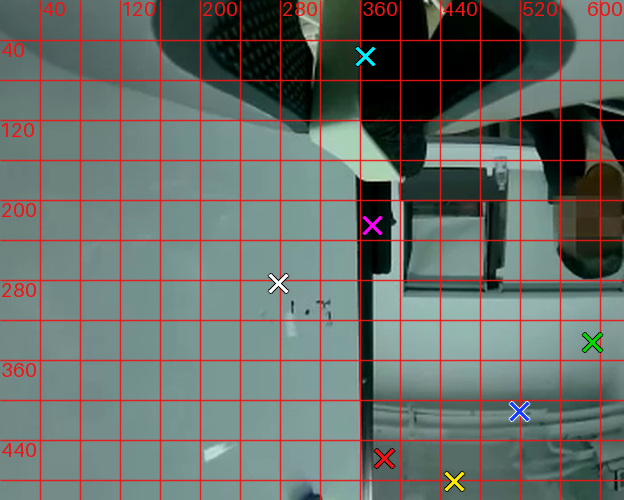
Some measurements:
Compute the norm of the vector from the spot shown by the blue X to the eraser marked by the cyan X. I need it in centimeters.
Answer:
277.7 cm
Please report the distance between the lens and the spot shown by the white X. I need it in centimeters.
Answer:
19.3 cm
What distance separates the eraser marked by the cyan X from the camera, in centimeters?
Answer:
8.4 cm
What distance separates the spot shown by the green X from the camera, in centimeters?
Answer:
152.4 cm
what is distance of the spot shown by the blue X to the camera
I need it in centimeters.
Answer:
166.8 cm
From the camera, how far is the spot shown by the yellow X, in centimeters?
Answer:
172.8 cm
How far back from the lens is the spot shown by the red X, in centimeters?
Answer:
211.3 cm
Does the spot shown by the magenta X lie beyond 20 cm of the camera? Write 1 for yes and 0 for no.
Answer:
1
